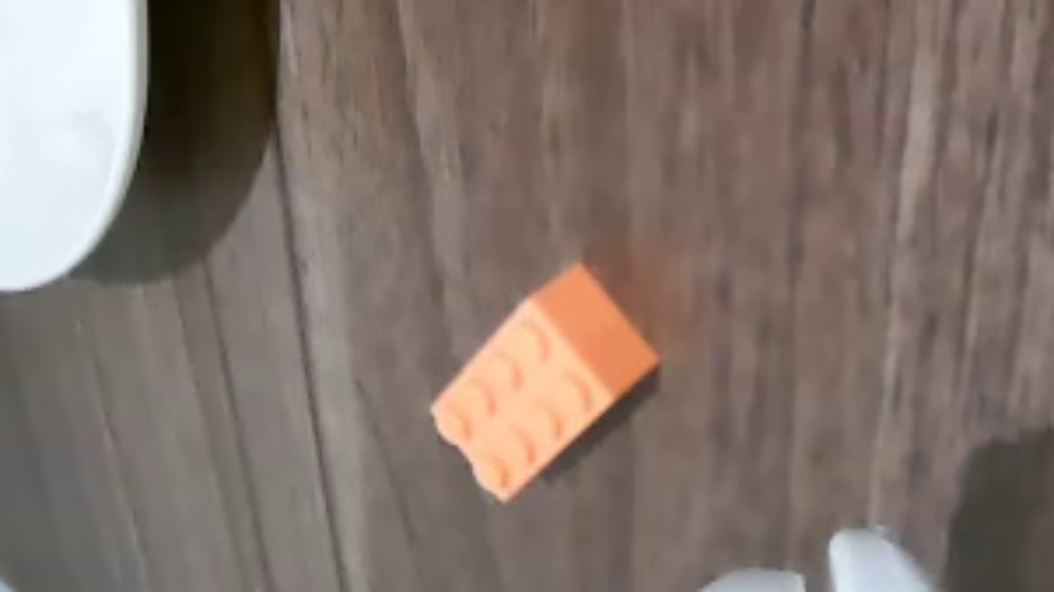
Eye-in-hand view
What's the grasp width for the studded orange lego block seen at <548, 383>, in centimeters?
Best guess: 1.7 cm.
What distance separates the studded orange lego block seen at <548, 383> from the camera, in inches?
5.7 in, roughly.
